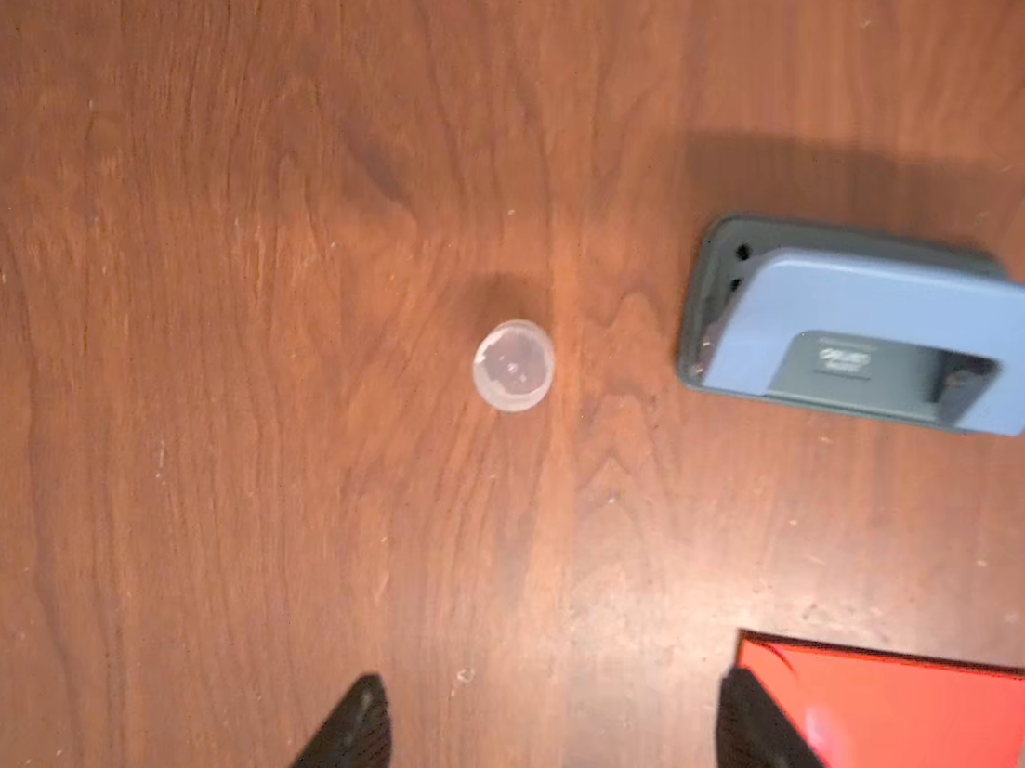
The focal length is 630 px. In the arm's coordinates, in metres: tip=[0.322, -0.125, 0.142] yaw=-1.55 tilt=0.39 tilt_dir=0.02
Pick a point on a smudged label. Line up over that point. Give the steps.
Smudged label: pixel (844, 357)
Going straight down, the gripper lands at: (559, 455)
Gap right in the picture ≈ 0.098 m
Gap up in the picture ≈ 0.035 m
Picture right, in the arm's axes = (cos(yaw), sin(yaw)) = (cos(-1.55), sin(-1.55)) = (0.021, -1.000)
Picture up, in the arm's axes = (-sin(yaw), cos(yaw)) = (1.000, 0.021)
Move = gap right × picture right + gap up × picture up = 0.098 × (0.021, -1.000) + 0.035 × (1.000, 0.021) = (0.037, -0.097) m
Goal = tip + move = (0.322, -0.125) + (0.037, -0.097) = (0.359, -0.222) m
Length of the move = √(0.037² + (-0.097)²) = 0.104 m
Lined up to begin with (within 0.02 m)? 0.104 ≥ 0.02, so no
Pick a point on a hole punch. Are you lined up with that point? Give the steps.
Hole punch: pixel (900, 310)
Going straight down, the gripper lands at: (559, 455)
Gap right in the picture ≈ 0.093 m
Gap up in the picture ≈ 0.051 m
Picture right, in the arm's axes = (cos(yaw), sin(yaw)) = (cos(-1.55), sin(-1.55)) = (0.021, -1.000)
Picture up, in the arm's axes = (-sin(yaw), cos(yaw)) = (1.000, 0.021)
Move = gap right × picture right + gap up × picture up = 0.093 × (0.021, -1.000) + 0.051 × (1.000, 0.021) = (0.053, -0.092) m
Goal = tip + move = (0.322, -0.125) + (0.053, -0.092) = (0.375, -0.217) m
Length of the move = √(0.053² + (-0.092)²) = 0.106 m
Lined up (within 0.02 m)? 0.106 ≥ 0.02, so no
